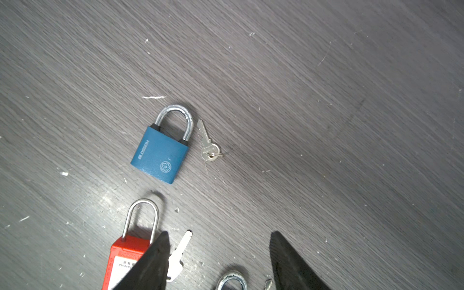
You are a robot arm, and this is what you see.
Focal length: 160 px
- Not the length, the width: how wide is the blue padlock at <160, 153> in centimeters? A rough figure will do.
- about 4 cm
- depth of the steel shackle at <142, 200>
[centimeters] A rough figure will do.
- about 16 cm
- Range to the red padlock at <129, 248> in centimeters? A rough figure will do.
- about 15 cm
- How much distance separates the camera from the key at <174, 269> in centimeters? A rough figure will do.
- about 17 cm
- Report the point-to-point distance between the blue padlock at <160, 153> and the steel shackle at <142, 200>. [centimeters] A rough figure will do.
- about 5 cm
